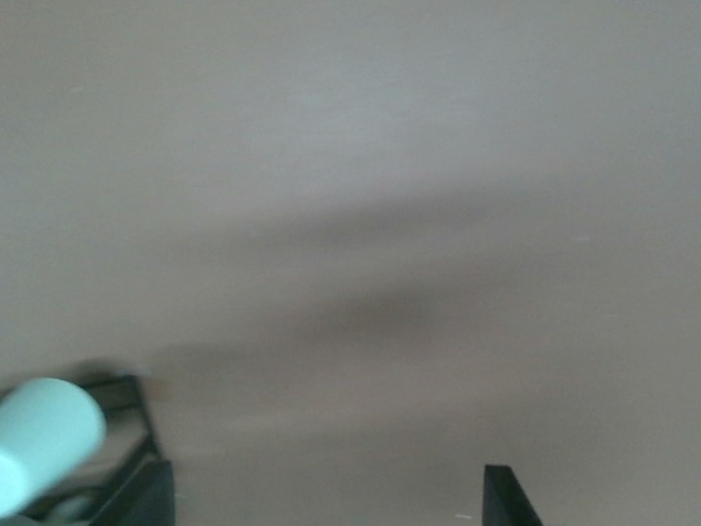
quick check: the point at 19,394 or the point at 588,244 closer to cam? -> That's the point at 19,394.
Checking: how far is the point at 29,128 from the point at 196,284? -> Estimated: 19.0 centimeters.
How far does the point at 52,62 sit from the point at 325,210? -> Best guess: 25.6 centimeters.
